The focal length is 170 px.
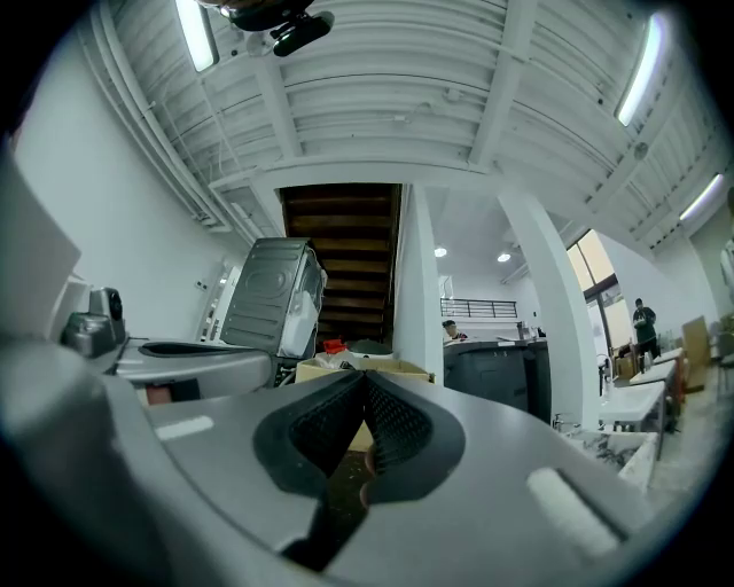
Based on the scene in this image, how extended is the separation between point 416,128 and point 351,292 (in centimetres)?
194.4

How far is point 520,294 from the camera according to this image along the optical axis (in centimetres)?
525.3

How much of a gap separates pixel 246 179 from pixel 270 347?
1585 mm

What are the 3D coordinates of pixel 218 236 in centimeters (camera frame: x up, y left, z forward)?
(77.2, 224.2, 207.1)

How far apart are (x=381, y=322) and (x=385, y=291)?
1.759ft

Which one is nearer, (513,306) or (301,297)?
(301,297)

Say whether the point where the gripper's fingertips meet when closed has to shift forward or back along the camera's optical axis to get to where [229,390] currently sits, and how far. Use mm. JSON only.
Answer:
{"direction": "back", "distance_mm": 31}

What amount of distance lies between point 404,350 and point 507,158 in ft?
6.66

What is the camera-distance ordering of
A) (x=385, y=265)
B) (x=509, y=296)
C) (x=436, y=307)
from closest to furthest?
1. (x=436, y=307)
2. (x=385, y=265)
3. (x=509, y=296)

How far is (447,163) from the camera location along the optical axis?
45.56 inches

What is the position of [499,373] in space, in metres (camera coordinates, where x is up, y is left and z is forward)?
(-0.490, -0.754, 0.807)

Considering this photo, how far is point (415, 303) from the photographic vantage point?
1.13 m

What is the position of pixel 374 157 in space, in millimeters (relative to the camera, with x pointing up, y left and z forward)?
(1035, -46, 1189)

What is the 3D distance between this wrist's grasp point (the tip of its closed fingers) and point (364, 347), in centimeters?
145.1

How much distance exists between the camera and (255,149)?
4.122ft

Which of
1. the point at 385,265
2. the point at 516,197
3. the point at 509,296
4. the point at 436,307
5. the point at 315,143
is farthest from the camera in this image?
the point at 509,296

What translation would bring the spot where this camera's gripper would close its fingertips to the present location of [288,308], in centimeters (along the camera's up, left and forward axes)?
(-7.1, 47.4, 88.1)

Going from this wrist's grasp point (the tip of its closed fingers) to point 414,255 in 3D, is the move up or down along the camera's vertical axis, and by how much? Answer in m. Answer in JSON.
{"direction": "up", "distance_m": 0.306}

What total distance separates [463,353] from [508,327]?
6.33 meters

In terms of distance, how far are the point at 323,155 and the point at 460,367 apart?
182.1 centimetres

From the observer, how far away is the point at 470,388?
804mm

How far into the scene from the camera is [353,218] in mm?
1782

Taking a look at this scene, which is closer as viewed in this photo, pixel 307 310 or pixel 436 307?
pixel 436 307

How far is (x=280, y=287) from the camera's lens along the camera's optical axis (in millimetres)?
1036

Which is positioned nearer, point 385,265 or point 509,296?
point 385,265

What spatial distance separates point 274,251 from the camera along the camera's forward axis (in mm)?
1155

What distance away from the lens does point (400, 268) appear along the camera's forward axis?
2079 mm
